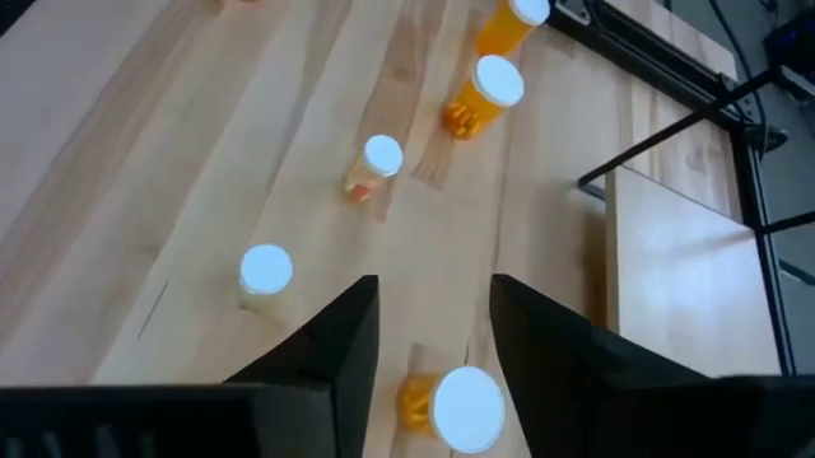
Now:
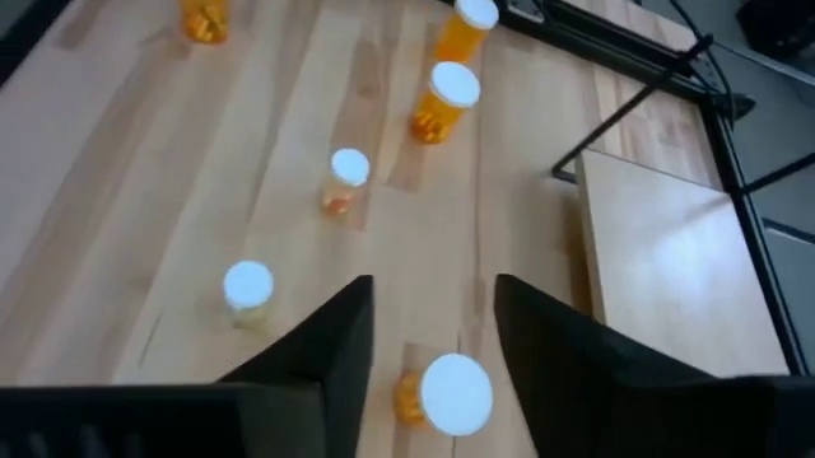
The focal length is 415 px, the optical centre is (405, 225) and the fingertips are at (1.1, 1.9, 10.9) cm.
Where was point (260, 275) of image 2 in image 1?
[280, 259]
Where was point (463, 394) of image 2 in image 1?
[474, 408]
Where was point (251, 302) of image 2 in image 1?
[267, 289]
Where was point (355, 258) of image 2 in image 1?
[372, 249]
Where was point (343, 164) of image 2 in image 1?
[376, 152]
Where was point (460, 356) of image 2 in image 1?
[476, 370]
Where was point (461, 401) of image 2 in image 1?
[473, 417]
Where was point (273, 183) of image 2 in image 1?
[295, 161]
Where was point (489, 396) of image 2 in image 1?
[501, 411]
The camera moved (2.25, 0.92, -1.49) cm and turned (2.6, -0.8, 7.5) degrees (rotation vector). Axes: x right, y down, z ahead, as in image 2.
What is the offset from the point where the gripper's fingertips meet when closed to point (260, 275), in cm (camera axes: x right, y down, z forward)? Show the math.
Match in image 1: (280, 259)
Lens distortion: small
Corrected for the turn = (280, 259) rotated by (-2.6, 0.8, -7.5) degrees = (292, 294)
Shift in x = 292 − 260 = 32 px
Pixels from centre = 292 − 405 = -113 px
Depth = (focal length × move right − pixels from centre × move ahead) ÷ shift = (415 × 2.25 − (-113) × (-1.49)) ÷ 32 = (933.75 − 168.37) ÷ 32 = 765.38 ÷ 32 = 23.9 cm
Right of the camera = (x − centre x) × depth ÷ focal length = (260 − 405) × 23.9 ÷ 415 = -8.4 cm
Down from the camera = (y − centre y) × depth ÷ focal length = (275 − 225) × 23.9 ÷ 415 = 2.9 cm
Offset = (right, down, depth) − fingertips = (-8.4, 2.9, 23.9) − (1.1, 1.9, 10.9) = (-9.5, 1.0, 13.0) cm
Between the fingers? no
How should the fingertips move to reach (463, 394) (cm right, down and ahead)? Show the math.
Match in image 1: (474, 408)
Lens distortion: small
Corrected for the turn = (474, 408) rotated by (-2.6, 0.8, -7.5) degrees = (507, 420)
Shift in x = 507 − 463 = 44 px
Pixels from centre = 507 − 405 = 102 px
Depth = (focal length × move right − pixels from centre × move ahead) ÷ shift = (415 × 2.25 − 102 × (-1.49)) ÷ 44 = (933.75 − (-151.98)) ÷ 44 = 1085.73 ÷ 44 = 24.7 cm
Right of the camera = (x − centre x) × depth ÷ focal length = (463 − 405) × 24.7 ÷ 415 = 3.5 cm
Down from the camera = (y − centre y) × depth ÷ focal length = (394 − 225) × 24.7 ÷ 415 = 10.1 cm
Offset = (right, down, depth) − fingertips = (3.5, 10.1, 24.7) − (1.1, 1.9, 10.9) = (2.4, 8.2, 13.8) cm
Between the fingers? no
